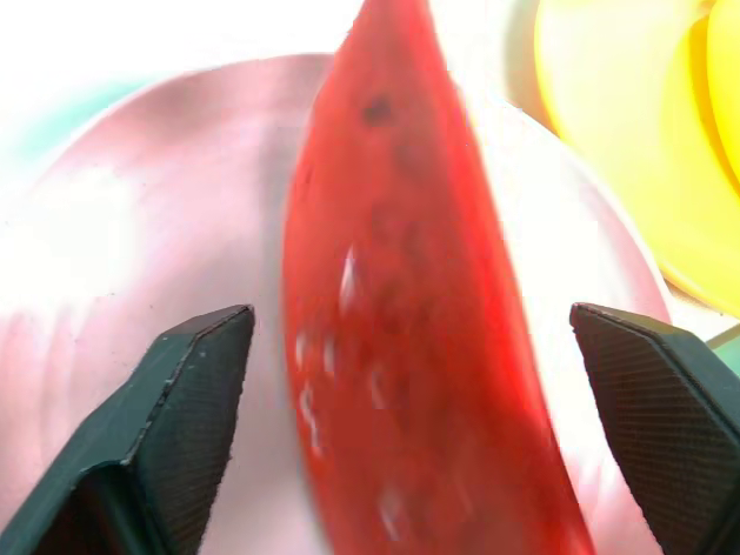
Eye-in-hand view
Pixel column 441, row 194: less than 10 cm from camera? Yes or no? Yes
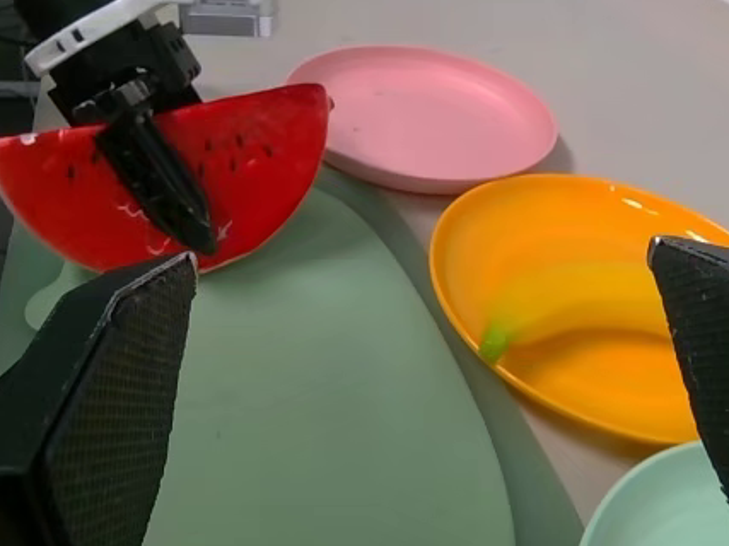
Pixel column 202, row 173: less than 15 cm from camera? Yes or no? No
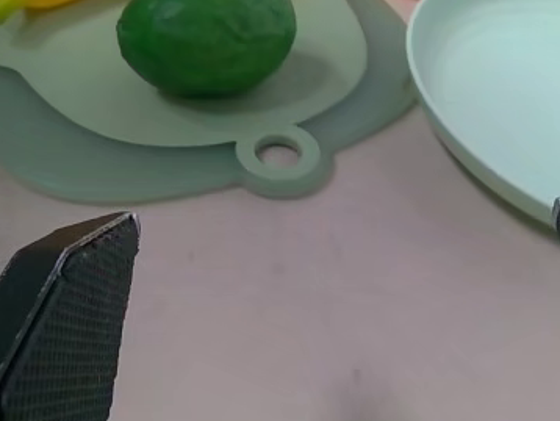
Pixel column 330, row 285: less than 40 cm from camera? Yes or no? Yes
